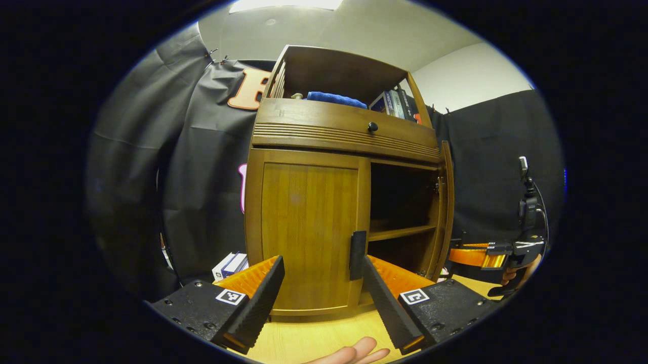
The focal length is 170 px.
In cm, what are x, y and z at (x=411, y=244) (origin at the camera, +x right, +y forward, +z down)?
(34.9, 53.2, 26.7)

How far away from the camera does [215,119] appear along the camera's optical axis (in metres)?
0.538

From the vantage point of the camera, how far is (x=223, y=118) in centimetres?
56.1

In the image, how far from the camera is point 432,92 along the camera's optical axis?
109.2cm

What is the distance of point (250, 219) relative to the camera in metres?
0.290

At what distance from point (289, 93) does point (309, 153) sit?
25.44 inches

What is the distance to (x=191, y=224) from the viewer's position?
1.501 feet

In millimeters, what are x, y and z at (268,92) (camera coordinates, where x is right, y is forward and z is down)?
(-147, 355, -284)

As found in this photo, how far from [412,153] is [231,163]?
0.667 metres

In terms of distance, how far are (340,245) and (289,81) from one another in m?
0.827

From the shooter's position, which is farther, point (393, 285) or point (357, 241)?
point (357, 241)

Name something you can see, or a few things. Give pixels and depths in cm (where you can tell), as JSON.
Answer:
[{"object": "whole shoe cabinet", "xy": [344, 136], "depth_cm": 35.5}, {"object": "blue cloth", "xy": [336, 98], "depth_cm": 38.7}, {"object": "pale table", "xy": [324, 336]}]

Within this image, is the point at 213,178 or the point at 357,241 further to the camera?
the point at 213,178

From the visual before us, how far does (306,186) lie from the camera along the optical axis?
32.6cm

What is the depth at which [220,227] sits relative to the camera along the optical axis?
569 mm

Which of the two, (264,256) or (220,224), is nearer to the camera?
(264,256)

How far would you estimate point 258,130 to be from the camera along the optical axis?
0.313 metres

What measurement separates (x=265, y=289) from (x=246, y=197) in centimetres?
23.9
